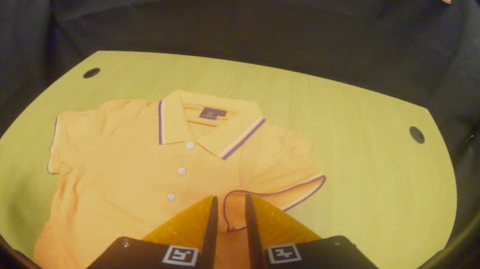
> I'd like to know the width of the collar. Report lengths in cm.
15.2
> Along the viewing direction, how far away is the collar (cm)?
27.4
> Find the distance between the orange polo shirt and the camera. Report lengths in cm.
24.4
